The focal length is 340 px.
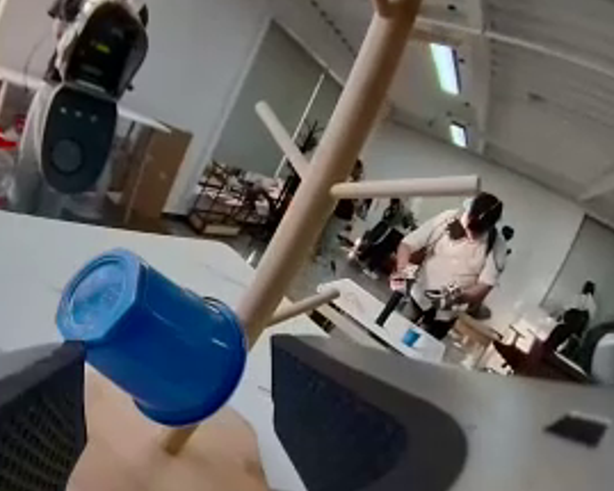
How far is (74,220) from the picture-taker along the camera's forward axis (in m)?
1.868

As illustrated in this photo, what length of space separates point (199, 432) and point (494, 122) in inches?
223.22

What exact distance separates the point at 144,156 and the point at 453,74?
2.882 metres

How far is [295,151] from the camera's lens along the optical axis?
0.192 metres

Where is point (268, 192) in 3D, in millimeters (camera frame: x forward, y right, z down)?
(4733, -510, -710)

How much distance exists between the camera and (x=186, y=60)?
8.515 feet

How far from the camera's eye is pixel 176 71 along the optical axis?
2585 millimetres

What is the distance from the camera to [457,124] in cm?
492.2

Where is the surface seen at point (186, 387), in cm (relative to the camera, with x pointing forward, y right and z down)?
(14.4, -4.8, 6.4)

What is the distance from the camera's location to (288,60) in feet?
12.781

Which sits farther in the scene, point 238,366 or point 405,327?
point 405,327

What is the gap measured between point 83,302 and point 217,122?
11.664 feet

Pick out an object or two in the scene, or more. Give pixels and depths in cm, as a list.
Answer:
- blue cup [154, 332]: 12.6 cm

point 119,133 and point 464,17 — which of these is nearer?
point 119,133

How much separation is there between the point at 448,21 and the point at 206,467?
11.636 feet

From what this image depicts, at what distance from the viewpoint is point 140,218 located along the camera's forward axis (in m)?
2.937

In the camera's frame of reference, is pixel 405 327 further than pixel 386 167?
No

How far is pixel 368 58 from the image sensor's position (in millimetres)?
160
